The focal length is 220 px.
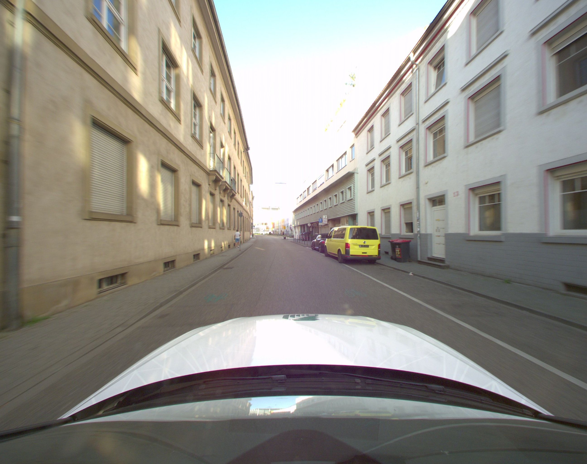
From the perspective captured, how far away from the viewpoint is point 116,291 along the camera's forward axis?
17.9 feet

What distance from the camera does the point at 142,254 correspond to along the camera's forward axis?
21.5ft

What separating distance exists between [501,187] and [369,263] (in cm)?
604

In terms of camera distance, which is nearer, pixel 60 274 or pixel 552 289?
pixel 60 274

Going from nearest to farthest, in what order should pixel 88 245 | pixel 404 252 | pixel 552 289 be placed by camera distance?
pixel 88 245
pixel 552 289
pixel 404 252

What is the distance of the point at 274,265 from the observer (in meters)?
10.2

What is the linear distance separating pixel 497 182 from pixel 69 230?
1086 centimetres

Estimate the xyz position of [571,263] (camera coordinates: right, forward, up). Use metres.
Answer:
(6.12, 4.91, -0.73)

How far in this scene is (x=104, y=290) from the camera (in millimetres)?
5176

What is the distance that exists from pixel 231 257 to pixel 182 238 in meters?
4.19

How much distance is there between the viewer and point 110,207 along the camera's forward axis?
5.55m

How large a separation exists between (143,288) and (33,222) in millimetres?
2727

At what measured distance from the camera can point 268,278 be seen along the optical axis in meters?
7.34

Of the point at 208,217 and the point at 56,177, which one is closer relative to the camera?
the point at 56,177

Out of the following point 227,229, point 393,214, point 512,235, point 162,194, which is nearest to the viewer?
point 512,235

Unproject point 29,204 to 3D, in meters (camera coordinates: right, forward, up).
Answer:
(-4.37, 3.57, 0.43)

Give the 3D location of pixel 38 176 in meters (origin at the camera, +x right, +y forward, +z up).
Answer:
(-4.36, 3.70, 0.90)

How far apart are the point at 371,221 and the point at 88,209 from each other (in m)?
15.0

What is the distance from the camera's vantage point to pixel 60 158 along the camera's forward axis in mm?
4099

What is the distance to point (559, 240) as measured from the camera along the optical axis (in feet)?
16.7

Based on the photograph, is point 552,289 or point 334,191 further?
point 334,191

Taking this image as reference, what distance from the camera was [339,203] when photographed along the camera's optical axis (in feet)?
71.7

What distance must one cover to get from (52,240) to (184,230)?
574 cm
